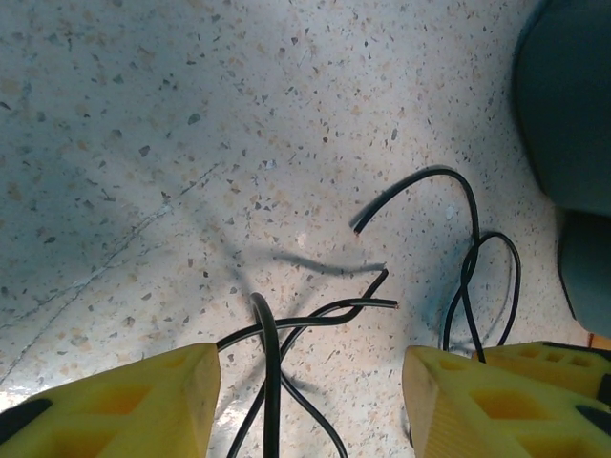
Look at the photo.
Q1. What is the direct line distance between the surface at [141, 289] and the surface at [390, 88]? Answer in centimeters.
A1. Just about 13.3 cm.

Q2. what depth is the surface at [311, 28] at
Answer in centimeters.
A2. Estimated at 13.9 cm.

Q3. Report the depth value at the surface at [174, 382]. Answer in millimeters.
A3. Around 70 mm.

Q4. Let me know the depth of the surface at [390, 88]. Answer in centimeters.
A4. Roughly 16.7 cm.

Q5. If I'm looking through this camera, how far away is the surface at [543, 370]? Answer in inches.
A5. Depth: 6.7 in.

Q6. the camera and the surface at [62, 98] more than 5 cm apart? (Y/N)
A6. Y

